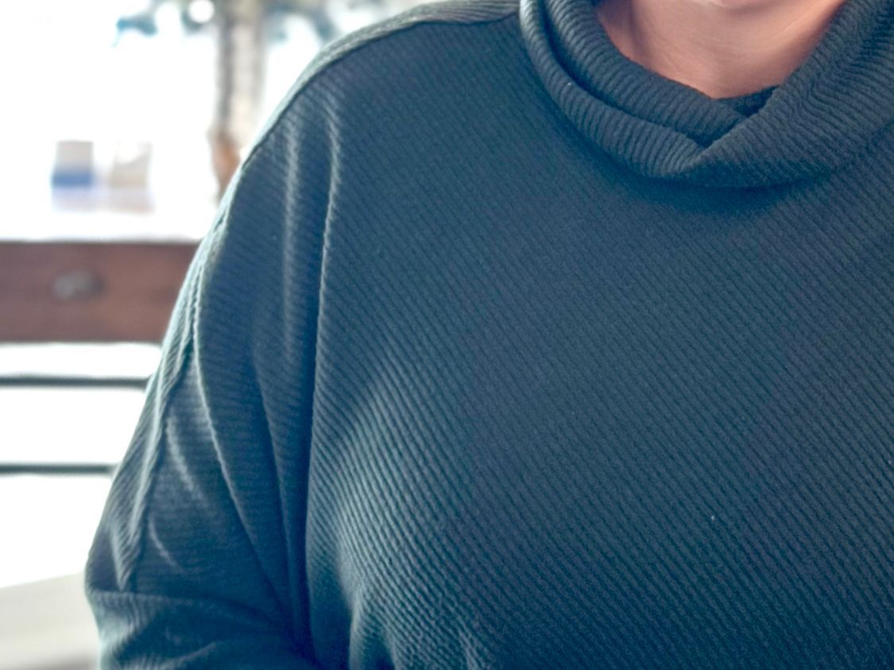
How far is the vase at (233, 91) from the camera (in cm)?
326.4
